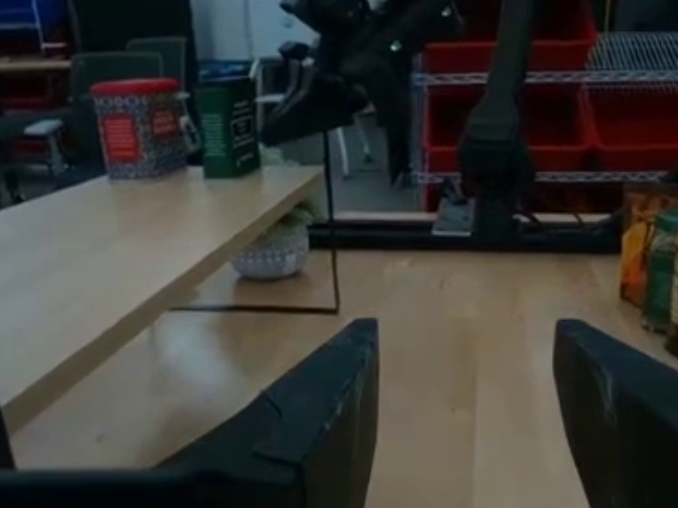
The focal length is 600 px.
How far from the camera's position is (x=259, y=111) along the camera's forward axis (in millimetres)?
534

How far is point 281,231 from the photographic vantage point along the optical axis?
0.70 m

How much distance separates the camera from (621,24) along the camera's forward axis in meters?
2.27

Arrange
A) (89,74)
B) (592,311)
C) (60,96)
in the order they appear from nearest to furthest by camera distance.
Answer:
1. (592,311)
2. (89,74)
3. (60,96)

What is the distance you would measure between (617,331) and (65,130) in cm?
353.8

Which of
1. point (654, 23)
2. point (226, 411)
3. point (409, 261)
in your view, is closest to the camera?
point (226, 411)

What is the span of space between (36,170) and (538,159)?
118.42 inches

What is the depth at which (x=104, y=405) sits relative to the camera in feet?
1.61

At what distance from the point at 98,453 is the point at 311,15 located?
1.173ft

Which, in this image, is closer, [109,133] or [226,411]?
[226,411]

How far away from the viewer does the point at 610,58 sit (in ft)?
6.42

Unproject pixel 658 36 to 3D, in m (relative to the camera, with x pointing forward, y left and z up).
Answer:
(2.129, -1.221, 0.836)

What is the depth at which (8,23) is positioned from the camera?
3887 millimetres

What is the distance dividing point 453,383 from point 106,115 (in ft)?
1.18

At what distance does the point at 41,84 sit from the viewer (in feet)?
12.80

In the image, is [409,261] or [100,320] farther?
[409,261]

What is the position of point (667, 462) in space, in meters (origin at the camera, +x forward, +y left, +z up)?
(0.064, -0.038, -0.024)

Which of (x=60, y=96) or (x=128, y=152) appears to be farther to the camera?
(x=60, y=96)

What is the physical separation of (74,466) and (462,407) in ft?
0.87

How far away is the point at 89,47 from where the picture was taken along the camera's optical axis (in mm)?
3438

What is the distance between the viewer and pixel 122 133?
0.52 metres

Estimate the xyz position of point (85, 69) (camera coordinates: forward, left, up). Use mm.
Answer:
(3329, 1323, 980)
